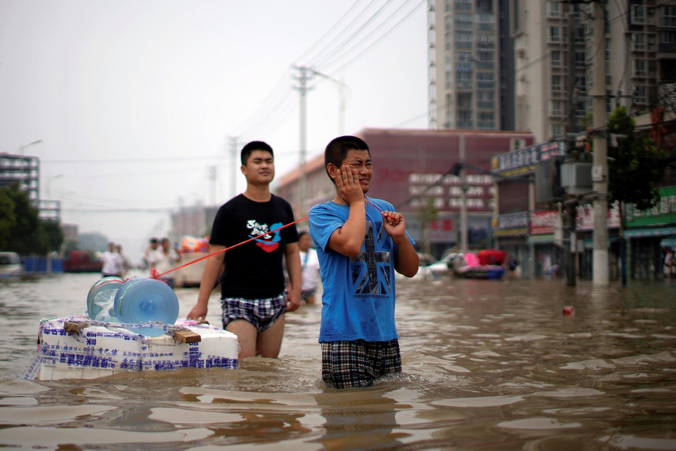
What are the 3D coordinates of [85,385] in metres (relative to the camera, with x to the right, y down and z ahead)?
(-1.59, 1.01, 4.43)

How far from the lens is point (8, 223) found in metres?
36.9

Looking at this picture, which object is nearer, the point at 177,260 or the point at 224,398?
the point at 224,398

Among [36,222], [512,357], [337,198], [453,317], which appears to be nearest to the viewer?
[337,198]

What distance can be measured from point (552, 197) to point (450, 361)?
18981 millimetres

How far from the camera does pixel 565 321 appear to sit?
32.2 ft

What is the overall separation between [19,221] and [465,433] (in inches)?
1734

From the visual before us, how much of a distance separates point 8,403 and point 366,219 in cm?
220

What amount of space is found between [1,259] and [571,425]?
4342 cm

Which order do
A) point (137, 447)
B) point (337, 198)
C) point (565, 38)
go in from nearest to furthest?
point (137, 447), point (337, 198), point (565, 38)

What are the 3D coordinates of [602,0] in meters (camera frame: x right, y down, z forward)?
(7.56, -6.43, 20.14)

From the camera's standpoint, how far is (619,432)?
10.0 ft

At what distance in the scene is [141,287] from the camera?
5.04m

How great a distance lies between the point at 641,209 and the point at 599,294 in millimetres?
8591

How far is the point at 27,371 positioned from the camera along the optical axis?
5.07 metres

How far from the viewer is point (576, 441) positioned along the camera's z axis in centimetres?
289

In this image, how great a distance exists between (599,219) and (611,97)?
3.72 metres

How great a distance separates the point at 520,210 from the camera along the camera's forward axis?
164 ft

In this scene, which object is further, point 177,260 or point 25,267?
point 25,267

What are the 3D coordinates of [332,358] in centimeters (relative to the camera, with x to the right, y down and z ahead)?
(-3, 72, 378)

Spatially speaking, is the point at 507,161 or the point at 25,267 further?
the point at 25,267

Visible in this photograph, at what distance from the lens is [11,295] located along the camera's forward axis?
18.5 metres

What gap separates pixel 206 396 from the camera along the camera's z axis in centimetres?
405
